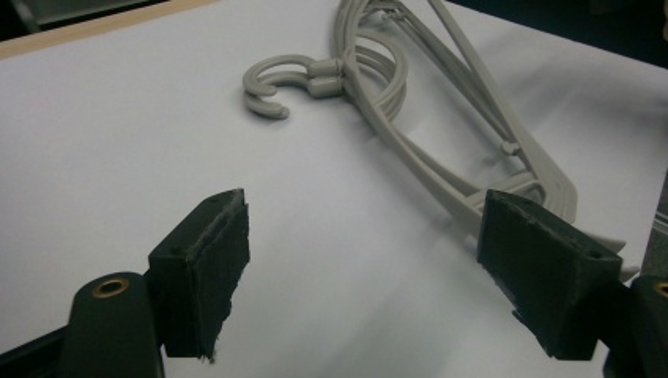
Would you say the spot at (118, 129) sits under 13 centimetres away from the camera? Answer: No.
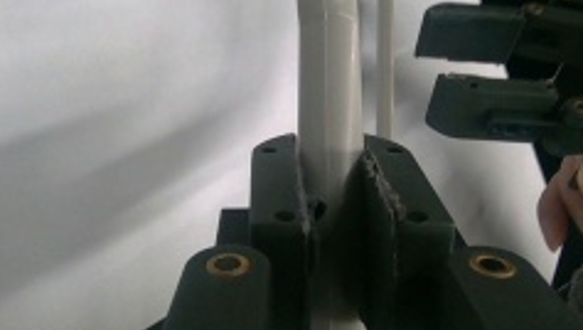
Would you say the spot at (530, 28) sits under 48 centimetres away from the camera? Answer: Yes.
